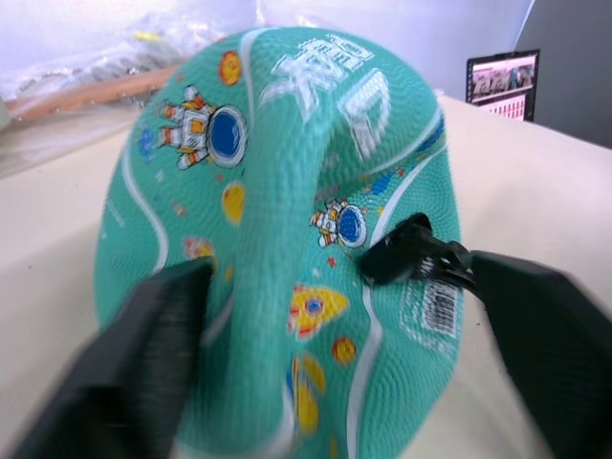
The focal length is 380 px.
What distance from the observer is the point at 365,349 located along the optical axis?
0.420 feet

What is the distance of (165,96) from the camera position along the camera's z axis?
0.384 ft

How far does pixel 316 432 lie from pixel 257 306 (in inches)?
2.40

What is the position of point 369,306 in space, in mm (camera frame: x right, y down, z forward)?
(23, 29, 138)

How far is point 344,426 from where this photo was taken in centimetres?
11.5

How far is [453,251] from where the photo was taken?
0.141 metres

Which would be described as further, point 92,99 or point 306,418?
point 92,99

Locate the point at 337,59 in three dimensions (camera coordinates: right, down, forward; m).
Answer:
(0.008, -0.045, 0.101)

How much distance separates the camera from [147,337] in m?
0.062

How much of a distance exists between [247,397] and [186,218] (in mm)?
60

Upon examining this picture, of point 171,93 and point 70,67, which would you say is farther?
point 70,67

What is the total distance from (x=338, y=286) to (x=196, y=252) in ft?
0.165

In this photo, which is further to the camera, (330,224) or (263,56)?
(330,224)

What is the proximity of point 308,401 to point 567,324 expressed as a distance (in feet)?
0.237

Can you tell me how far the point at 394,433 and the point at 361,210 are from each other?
7.8 cm

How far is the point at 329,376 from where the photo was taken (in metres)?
0.118

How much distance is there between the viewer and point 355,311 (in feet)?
0.436

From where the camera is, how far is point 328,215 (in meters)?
0.134

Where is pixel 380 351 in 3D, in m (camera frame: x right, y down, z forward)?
(0.026, 0.044, 0.134)

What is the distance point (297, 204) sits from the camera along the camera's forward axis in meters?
0.074

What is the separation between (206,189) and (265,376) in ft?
0.194

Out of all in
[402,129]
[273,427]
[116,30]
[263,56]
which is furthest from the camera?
[116,30]

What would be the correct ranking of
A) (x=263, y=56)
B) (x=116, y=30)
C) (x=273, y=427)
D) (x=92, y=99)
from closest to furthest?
(x=273, y=427)
(x=263, y=56)
(x=92, y=99)
(x=116, y=30)
